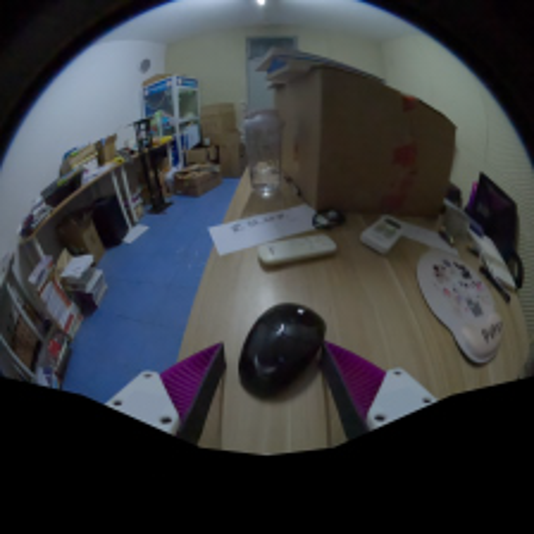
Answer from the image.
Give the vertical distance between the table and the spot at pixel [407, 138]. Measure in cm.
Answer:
19.9 centimeters.
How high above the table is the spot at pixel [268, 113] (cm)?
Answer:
20.6 centimeters.
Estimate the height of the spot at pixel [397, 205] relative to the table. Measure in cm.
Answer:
2.9 centimeters.
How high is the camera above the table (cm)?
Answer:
20.0 centimeters.
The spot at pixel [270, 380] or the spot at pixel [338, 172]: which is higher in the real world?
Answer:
The spot at pixel [338, 172].
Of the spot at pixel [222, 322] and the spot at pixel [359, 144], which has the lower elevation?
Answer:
The spot at pixel [222, 322].
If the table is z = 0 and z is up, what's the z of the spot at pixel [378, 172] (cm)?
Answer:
10.6 centimeters.
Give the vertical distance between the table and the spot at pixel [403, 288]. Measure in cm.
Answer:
0.0 centimeters.
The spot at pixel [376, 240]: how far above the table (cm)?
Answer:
1.7 centimeters.
